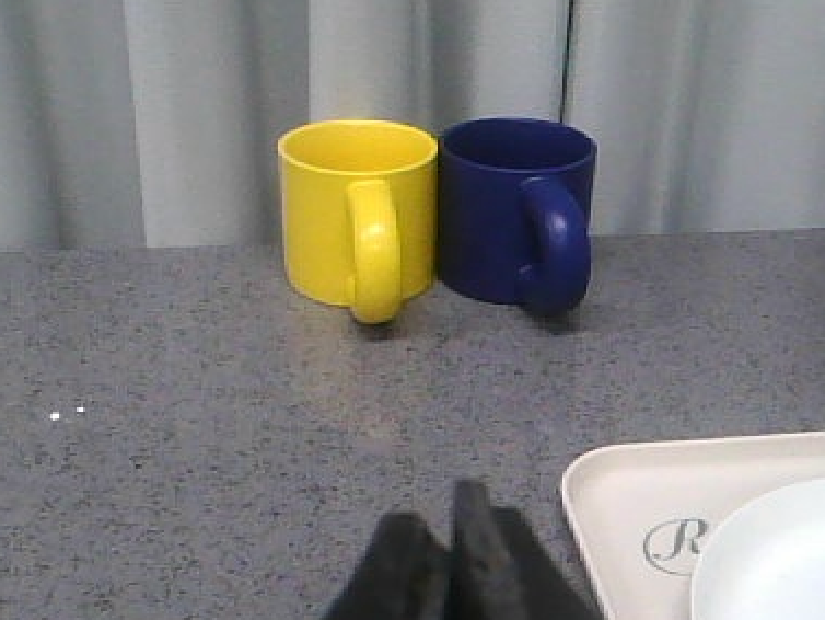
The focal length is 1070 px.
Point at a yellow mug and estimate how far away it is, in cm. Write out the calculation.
Pixel: (353, 176)
Endpoints: (283, 221), (434, 221)
Apparent span = 434 - 283 = 151 px
True span: about 8.4 cm
Distance from the camera = focal length * true span / apparent span = 1070 * 8.4 / 151 = 59.5 cm
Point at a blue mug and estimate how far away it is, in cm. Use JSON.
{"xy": [515, 176], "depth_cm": 56.6}
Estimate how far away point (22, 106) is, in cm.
63.0
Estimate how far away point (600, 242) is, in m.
0.685
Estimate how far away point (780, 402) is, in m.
0.520
